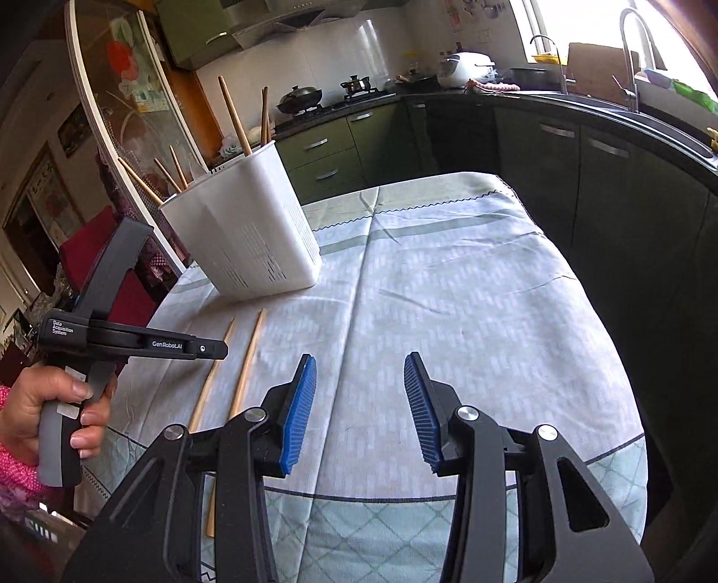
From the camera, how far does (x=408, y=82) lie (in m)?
1.390

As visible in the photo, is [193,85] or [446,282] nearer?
[446,282]

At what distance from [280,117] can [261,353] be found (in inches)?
84.91

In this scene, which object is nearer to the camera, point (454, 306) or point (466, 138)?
point (454, 306)

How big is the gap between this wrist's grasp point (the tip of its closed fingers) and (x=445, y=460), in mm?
71

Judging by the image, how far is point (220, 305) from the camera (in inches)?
13.73

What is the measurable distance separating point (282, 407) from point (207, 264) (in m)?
0.269

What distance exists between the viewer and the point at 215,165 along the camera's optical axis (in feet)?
4.780

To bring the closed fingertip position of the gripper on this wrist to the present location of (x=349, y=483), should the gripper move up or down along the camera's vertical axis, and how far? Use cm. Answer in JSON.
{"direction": "down", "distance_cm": 8.4}

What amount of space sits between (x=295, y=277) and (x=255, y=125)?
2125 millimetres

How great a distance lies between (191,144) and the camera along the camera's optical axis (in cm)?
123.7

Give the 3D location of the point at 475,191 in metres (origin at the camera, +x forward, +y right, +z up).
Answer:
(0.362, 0.175, 0.155)

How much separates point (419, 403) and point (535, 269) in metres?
0.209

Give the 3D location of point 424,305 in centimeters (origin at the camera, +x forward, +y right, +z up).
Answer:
(23.9, 6.0, -0.8)

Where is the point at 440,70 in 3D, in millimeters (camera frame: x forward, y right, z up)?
(1104, 466, 1257)

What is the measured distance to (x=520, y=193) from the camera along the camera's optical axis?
87.2 cm

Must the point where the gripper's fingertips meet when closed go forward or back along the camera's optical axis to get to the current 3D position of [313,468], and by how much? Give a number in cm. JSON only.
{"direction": "forward", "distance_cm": 3.3}

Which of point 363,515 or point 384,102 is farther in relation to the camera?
point 384,102

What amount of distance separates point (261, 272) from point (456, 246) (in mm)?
217

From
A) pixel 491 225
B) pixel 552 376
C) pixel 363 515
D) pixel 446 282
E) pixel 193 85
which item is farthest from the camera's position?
pixel 193 85

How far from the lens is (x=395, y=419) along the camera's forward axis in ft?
0.569

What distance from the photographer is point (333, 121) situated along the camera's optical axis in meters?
1.454

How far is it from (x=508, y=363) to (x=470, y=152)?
1219mm

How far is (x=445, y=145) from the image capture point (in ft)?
4.154

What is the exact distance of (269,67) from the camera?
150.5 centimetres

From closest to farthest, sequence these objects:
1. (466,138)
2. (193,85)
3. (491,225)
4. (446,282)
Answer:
(446,282) < (491,225) < (466,138) < (193,85)

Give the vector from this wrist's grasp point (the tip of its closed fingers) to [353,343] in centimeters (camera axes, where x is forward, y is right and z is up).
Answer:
(10.4, -0.4, -0.4)
